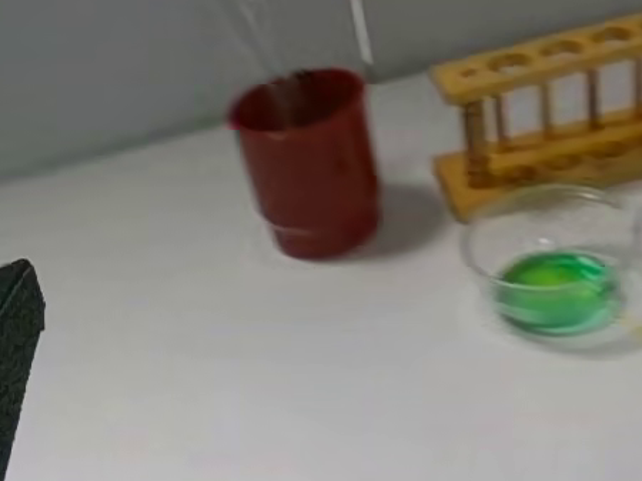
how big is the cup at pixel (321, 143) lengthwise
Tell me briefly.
Probably 4.4 inches.
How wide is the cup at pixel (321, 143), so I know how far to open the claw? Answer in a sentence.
I'd estimate 2.9 inches.
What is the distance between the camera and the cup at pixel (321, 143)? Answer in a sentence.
That's 19.9 inches.
